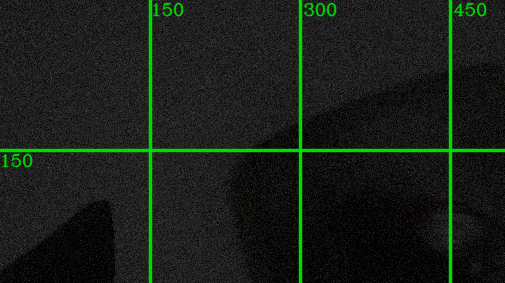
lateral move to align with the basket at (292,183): 0.052 meters to the right
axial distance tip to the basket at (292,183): 0.216 meters
